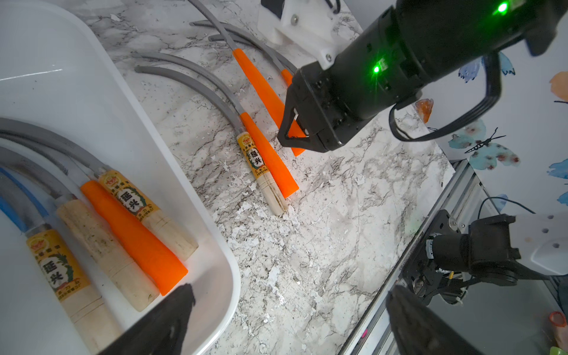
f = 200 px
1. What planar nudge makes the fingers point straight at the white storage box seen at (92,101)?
left 24.3 cm, up 5.8 cm
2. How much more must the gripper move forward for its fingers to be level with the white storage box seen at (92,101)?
20.2 cm
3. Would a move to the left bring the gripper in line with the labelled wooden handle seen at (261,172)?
yes
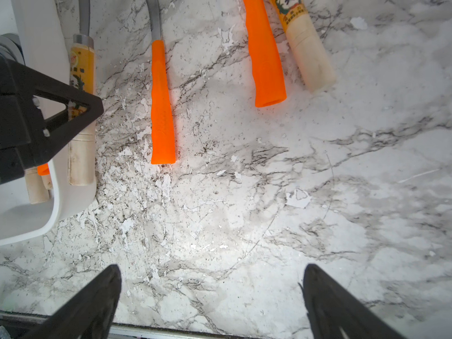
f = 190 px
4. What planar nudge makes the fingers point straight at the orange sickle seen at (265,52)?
right 5.7 cm, up 10.0 cm
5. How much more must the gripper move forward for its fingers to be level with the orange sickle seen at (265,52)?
16.1 cm
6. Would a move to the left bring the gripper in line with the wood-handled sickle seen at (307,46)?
no
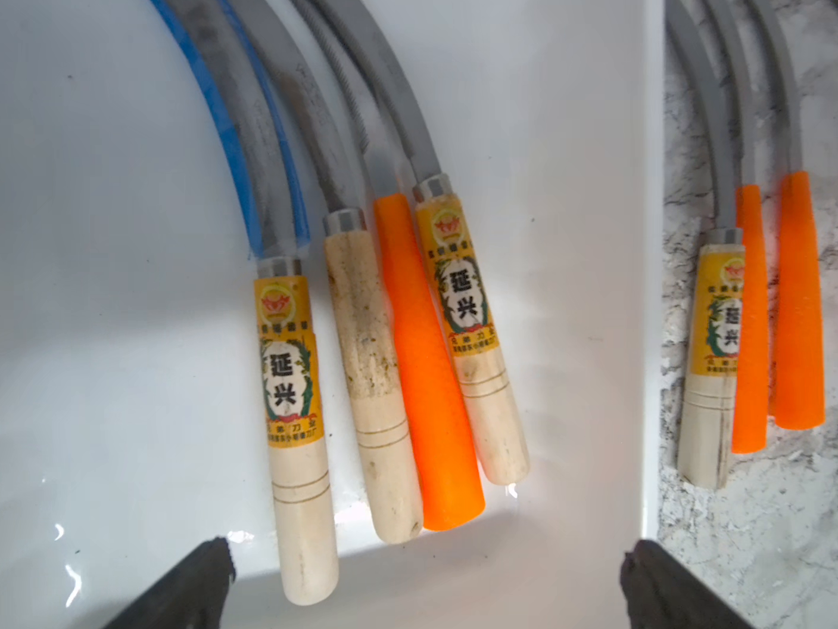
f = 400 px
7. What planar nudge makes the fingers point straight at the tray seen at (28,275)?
left 14.5 cm, up 3.8 cm
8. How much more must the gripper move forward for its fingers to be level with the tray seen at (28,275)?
7.9 cm
